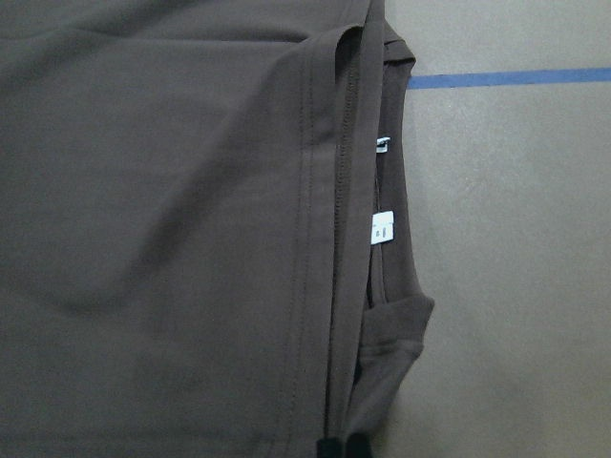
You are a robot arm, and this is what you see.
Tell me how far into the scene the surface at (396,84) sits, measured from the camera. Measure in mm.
That's 268 mm.
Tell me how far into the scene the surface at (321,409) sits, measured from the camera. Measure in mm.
That's 191 mm.
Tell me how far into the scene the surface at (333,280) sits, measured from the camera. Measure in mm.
That's 220 mm.
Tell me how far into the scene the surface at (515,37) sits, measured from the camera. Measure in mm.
That's 276 mm.
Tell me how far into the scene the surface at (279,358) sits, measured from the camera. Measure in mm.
That's 206 mm.
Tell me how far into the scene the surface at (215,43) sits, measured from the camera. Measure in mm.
That's 300 mm.
